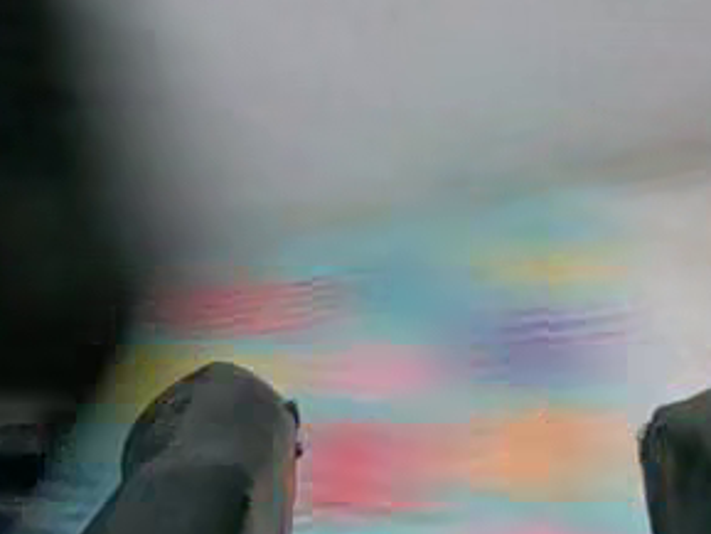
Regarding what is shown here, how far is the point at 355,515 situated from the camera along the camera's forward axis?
775 mm

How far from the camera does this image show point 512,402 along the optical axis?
2.827 ft

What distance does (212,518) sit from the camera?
0.223 feet

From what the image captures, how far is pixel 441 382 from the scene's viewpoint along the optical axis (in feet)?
3.009

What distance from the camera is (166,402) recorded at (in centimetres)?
8.9

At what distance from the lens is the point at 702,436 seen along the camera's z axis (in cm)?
8.4

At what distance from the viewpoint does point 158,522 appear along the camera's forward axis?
67 mm

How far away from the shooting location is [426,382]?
36.37 inches

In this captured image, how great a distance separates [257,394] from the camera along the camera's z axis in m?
0.093
